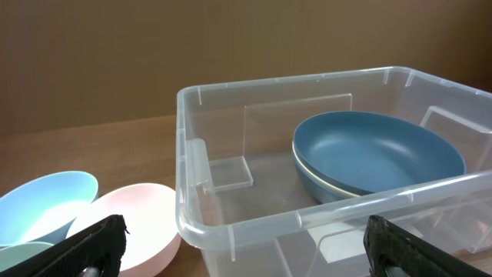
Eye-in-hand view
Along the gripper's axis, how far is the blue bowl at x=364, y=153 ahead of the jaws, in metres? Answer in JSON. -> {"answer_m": 0.270}
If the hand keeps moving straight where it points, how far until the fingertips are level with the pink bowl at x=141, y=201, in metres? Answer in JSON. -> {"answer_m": 0.175}
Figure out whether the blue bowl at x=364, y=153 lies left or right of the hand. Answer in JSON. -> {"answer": "right"}
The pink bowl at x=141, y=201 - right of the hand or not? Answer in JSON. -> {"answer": false}
